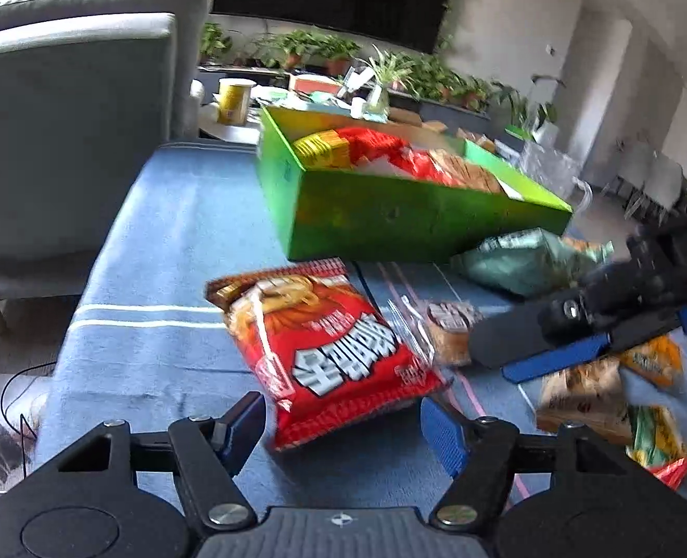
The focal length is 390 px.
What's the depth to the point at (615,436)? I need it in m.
0.180 metres or so.

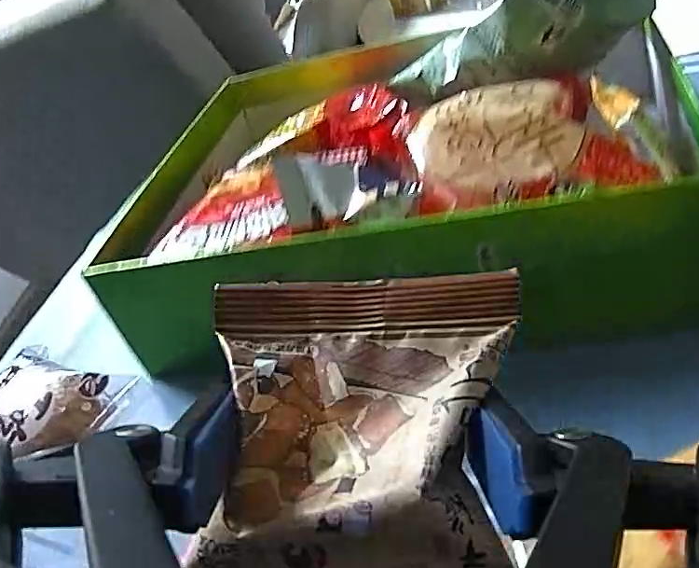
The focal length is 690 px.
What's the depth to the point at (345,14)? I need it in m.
0.941 metres or so.

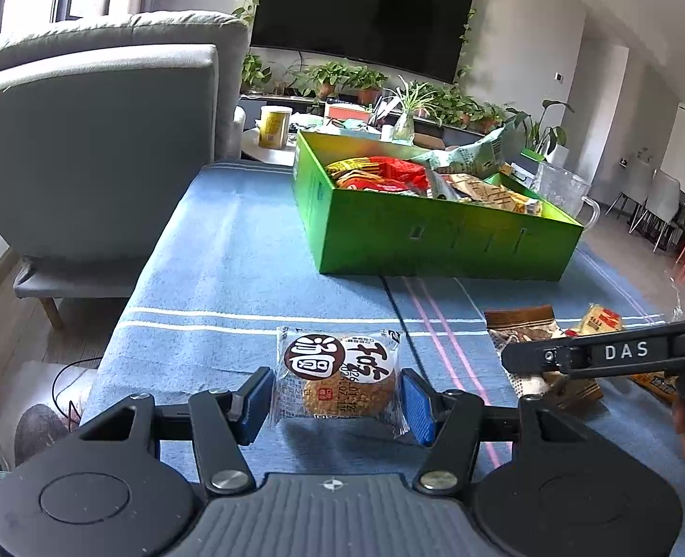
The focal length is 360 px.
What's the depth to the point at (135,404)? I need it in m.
0.079 metres or so.

